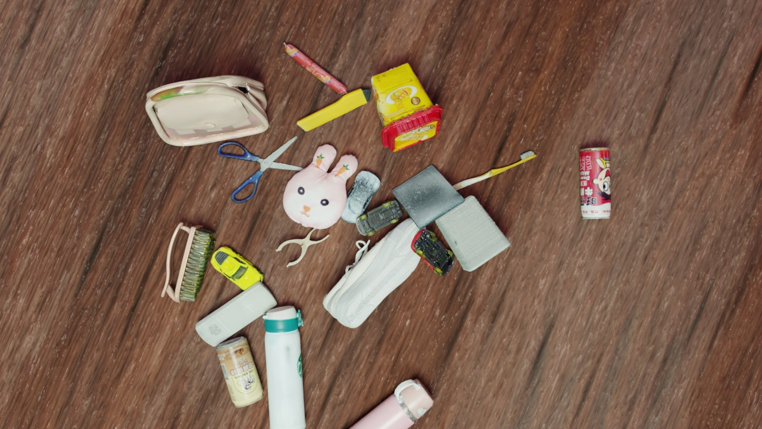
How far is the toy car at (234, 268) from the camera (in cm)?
102.1
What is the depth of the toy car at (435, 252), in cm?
102.0
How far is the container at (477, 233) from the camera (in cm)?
101.0
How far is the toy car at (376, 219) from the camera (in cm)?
102.1
